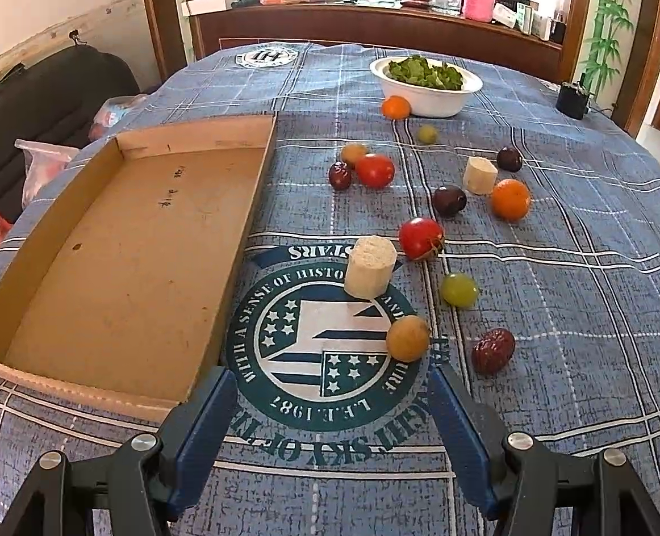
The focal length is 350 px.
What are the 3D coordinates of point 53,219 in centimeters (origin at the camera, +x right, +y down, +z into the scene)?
(-26.4, -4.9, 25.5)

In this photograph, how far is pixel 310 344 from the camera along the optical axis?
0.206 m

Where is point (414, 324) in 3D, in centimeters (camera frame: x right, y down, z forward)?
(4.7, 3.1, 18.9)

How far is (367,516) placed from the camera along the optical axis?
13.6 cm

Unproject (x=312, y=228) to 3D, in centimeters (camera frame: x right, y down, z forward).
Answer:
(-1.4, -3.1, 27.5)

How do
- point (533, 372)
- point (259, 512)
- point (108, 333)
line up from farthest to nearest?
point (108, 333) → point (533, 372) → point (259, 512)

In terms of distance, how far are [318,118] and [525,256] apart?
279 mm

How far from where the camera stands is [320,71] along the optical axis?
1.782ft

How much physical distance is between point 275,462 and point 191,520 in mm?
56

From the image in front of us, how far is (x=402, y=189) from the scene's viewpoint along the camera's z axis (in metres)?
0.305

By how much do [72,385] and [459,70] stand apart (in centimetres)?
55.7

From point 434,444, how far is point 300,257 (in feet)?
0.509

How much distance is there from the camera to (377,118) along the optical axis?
39.6cm

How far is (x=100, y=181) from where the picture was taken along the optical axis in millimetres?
322

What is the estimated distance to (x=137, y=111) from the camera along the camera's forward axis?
463 millimetres

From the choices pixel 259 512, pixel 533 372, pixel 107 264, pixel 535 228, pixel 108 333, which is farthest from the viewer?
pixel 535 228

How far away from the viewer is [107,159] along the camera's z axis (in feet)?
1.091

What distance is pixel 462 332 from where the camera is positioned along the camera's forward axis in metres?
0.209

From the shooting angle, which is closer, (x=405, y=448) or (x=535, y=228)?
(x=405, y=448)

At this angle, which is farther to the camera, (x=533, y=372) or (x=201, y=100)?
(x=201, y=100)

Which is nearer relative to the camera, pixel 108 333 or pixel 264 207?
pixel 108 333

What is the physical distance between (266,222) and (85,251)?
17.1 cm

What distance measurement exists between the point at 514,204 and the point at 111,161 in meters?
0.424
